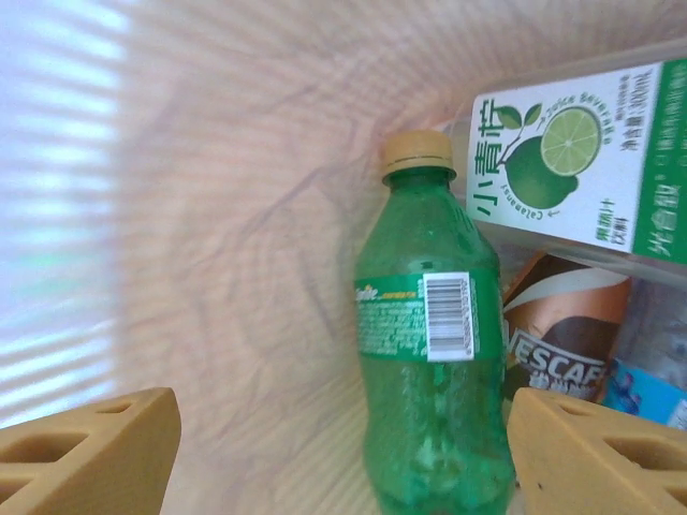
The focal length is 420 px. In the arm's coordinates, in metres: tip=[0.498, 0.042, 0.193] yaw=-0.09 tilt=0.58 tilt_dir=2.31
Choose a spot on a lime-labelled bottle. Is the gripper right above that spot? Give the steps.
Lime-labelled bottle: at (569, 161)
Spot straight below the gripper: (422, 334)
Offset right in the image ≈ 0.045 m
Offset up in the image ≈ 0.060 m
Image right, in the arm's axes = (cos(yaw), sin(yaw)) = (cos(-0.09), sin(-0.09)) = (0.996, -0.090)
Image up, in the arm's axes = (-sin(yaw), cos(yaw)) = (0.090, 0.996)
Move = offset right × image right + offset up × image up = 0.045 × (0.996, -0.090) + 0.060 × (0.090, 0.996) = (0.050, 0.056) m
New position = tip + move = (0.498, 0.042) + (0.050, 0.056) = (0.548, 0.098) m
Distance to move = √(0.050² + 0.056²) = 0.075 m
Lined up (within 0.02 m)? 0.075 ≥ 0.02, so no
